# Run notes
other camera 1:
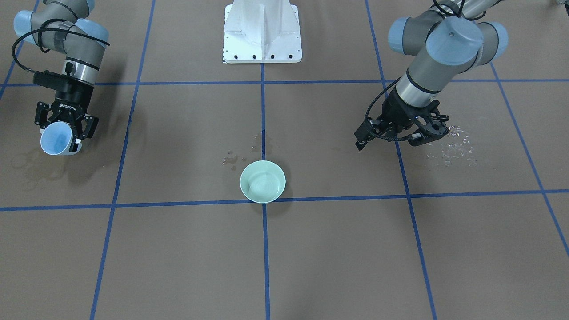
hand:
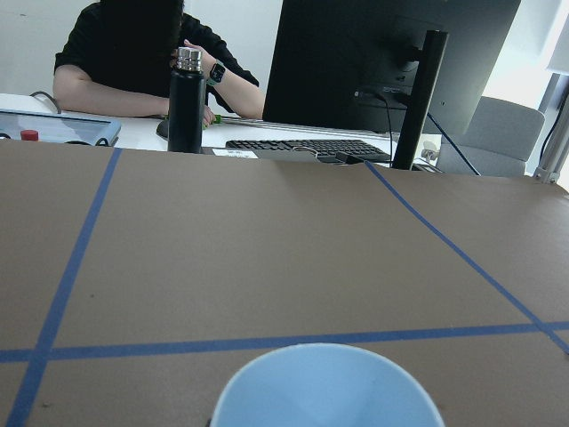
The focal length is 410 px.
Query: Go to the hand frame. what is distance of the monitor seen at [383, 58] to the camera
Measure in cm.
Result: 77.3 cm
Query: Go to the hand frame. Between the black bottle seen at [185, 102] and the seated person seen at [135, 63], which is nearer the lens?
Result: the black bottle
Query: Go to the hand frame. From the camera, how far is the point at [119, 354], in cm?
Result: 26.4 cm
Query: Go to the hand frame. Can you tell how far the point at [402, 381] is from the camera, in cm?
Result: 19.1 cm
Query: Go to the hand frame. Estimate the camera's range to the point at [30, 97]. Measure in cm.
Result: 111.9 cm
